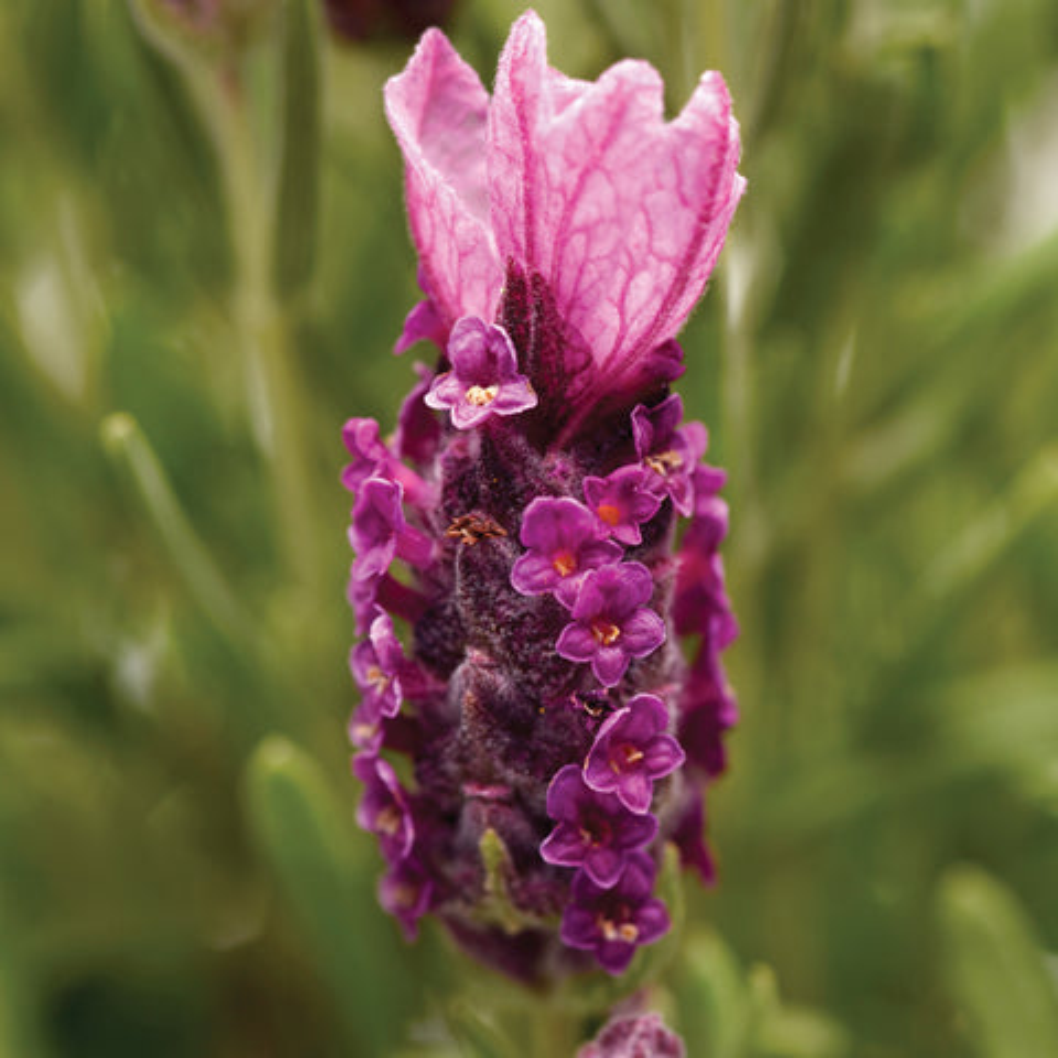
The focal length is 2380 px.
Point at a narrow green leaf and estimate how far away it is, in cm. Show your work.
Position in the image: (173, 525)
Endpoints: (109, 415), (243, 642)
Apparent size = sqrt((243 - 109)**2 + (642 - 415)**2) = 264 px
True size ~ 1.7 cm
Distance from the camera = focal length * true size / apparent size = 2380 * 1.7 / 264 = 15.3 cm
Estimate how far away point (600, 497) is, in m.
0.114
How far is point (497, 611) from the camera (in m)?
0.117
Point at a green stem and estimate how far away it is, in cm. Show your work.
Position in the image: (265, 331)
Endpoints: (225, 76), (309, 600)
Apparent size = sqrt((309 - 225)**2 + (600 - 76)**2) = 531 px
True size ~ 3.8 cm
Distance from the camera = focal length * true size / apparent size = 2380 * 3.8 / 531 = 17.0 cm
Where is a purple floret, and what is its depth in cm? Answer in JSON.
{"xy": [591, 829], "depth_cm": 11.8}
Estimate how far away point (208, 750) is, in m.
0.192
